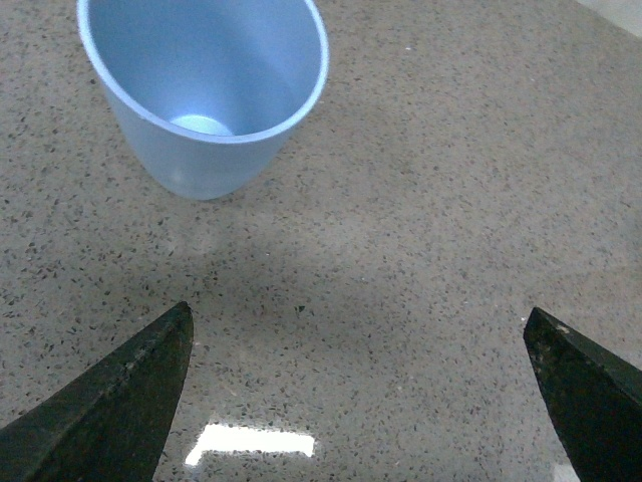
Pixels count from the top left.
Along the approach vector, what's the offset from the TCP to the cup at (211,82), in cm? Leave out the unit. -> 13.8
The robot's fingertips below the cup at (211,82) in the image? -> yes
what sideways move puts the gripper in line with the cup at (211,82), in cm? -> left by 6.6
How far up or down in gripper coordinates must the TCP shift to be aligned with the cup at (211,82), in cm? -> up by 3.8
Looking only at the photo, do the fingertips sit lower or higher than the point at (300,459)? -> higher
